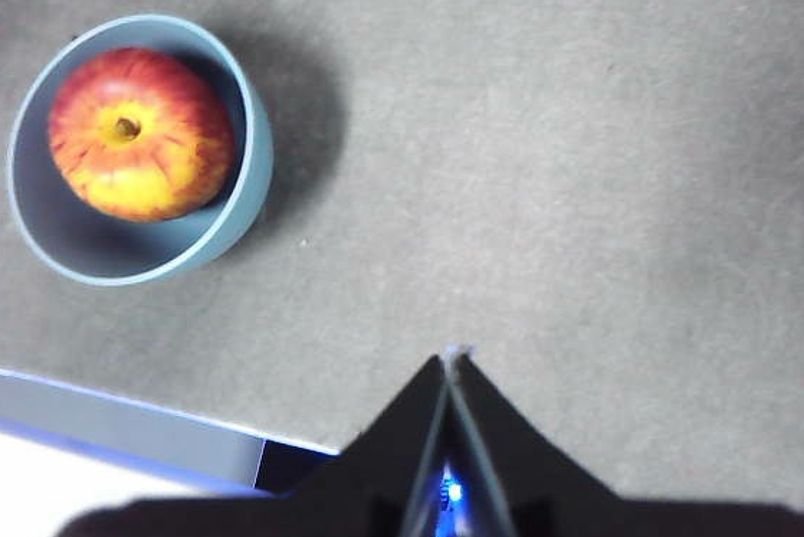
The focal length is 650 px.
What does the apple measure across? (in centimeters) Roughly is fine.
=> Approximately 7cm
